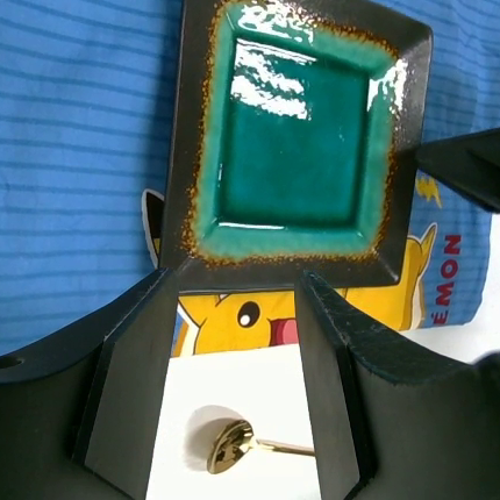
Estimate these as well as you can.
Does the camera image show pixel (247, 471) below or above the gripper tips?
below
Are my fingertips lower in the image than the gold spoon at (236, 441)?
no
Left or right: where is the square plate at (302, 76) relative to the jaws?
right
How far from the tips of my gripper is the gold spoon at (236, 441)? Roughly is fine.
22 centimeters
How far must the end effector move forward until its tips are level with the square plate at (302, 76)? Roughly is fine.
20 centimeters
